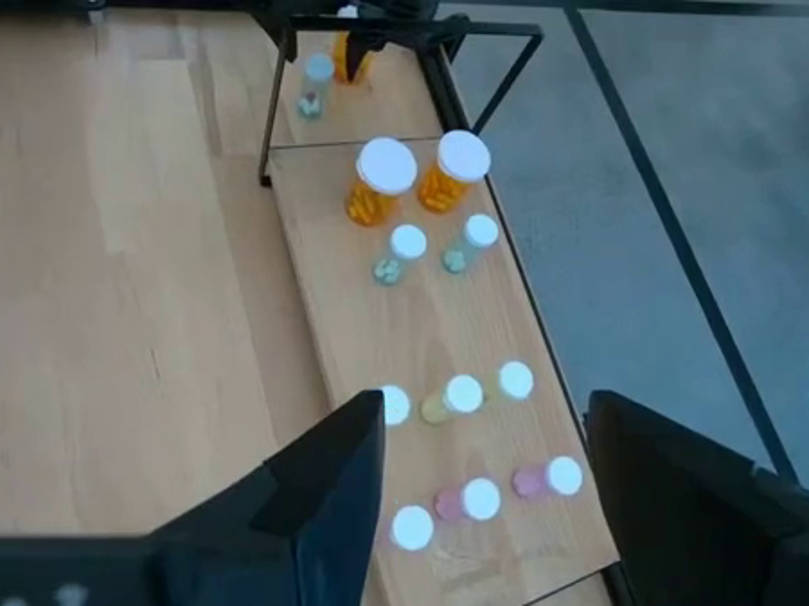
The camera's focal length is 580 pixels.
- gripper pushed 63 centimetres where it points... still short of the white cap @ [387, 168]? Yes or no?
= no
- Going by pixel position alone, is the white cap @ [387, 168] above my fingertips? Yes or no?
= yes
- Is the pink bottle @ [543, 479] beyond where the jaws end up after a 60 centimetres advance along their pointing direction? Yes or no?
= no
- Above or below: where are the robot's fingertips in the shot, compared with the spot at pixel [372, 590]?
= above
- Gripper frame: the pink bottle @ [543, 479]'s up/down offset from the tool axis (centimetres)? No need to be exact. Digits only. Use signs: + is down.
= +21
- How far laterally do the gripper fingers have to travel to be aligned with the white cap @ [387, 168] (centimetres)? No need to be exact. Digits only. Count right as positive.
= -4
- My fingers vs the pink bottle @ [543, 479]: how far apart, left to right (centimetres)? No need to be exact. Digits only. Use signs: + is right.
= +8
